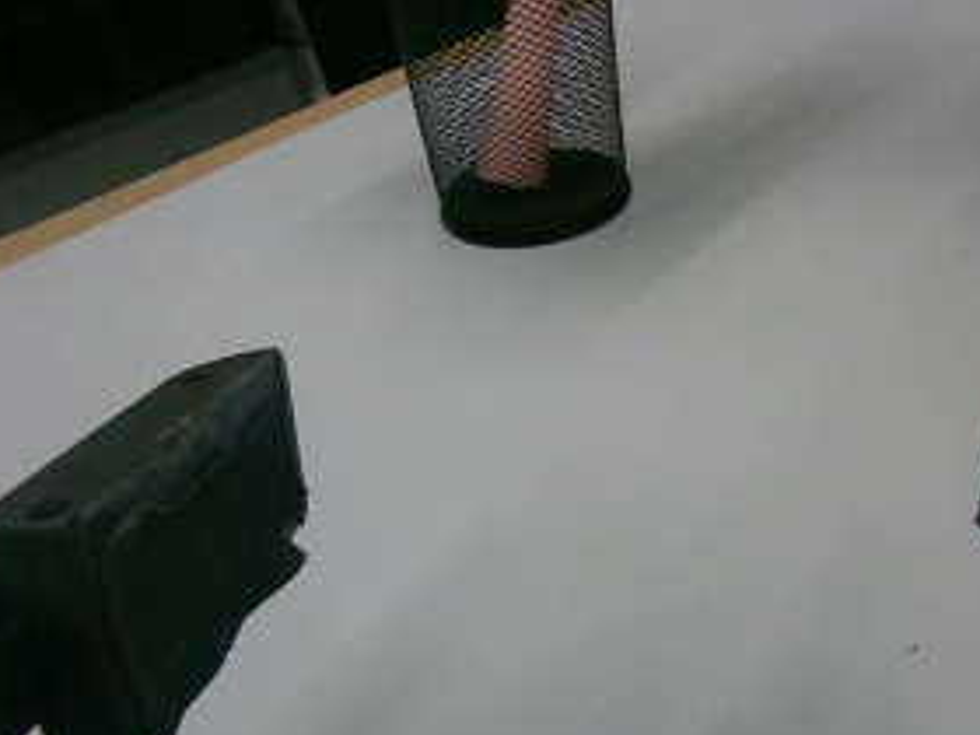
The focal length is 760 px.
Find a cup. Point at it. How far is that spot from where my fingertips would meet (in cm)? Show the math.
Where the fingertips would meet: pixel (625, 383), depth ≈ 10.8 cm
Cup: pixel (526, 103), depth ≈ 27.5 cm
Ahead = object depth - fingertip depth = 27.5 - 10.8 = 16.7 cm
Right of the fingertips ≈ -2.8 cm
Down from the fingertips ≈ -10.9 cm
Distance = √(ahead² + right² + down²) = √(16.7² + (-2.8)² + (-10.9)²) = 20.1 cm
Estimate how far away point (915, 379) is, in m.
0.219
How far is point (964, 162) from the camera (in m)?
0.319
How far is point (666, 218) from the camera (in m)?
0.310
